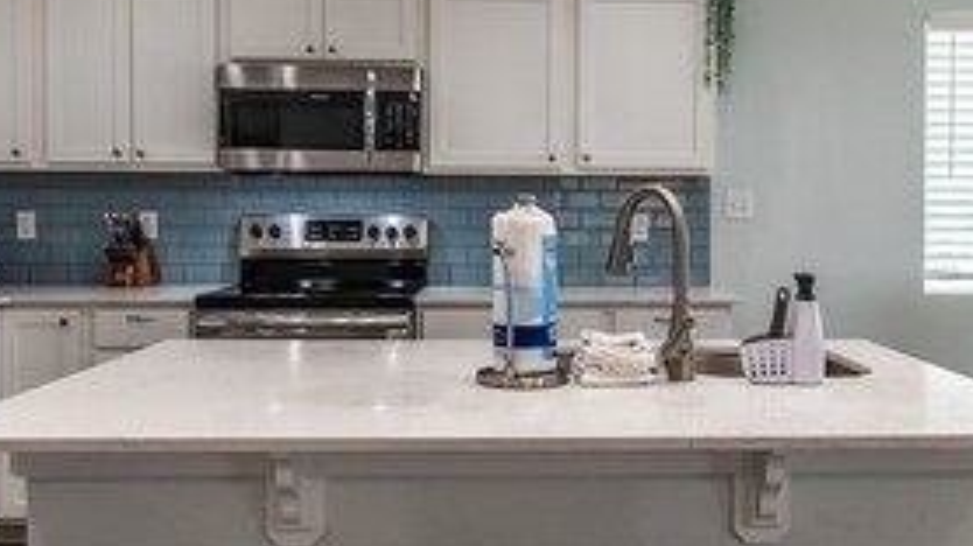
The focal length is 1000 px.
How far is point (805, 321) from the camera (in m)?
1.726
